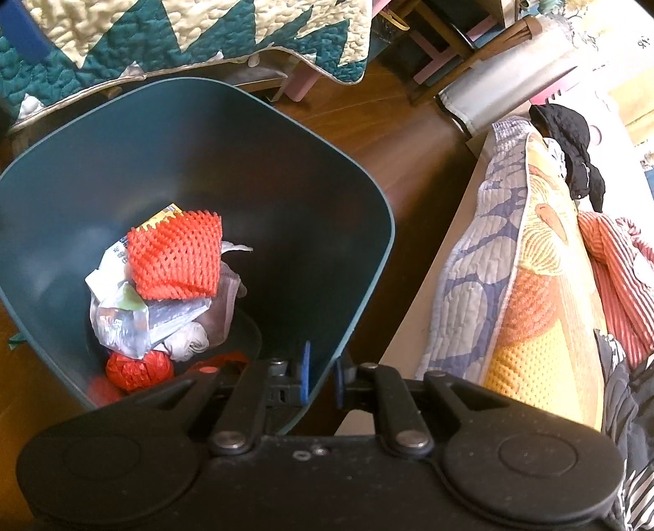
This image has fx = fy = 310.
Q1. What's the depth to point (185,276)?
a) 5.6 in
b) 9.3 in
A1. b

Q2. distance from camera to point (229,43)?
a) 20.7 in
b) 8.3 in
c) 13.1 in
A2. c

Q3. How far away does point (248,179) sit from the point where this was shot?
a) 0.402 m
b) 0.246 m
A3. b

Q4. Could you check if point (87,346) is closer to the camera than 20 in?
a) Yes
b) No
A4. a

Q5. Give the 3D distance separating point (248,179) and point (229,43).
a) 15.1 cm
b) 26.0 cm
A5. b

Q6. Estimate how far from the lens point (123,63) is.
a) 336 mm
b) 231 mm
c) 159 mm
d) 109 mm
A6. b

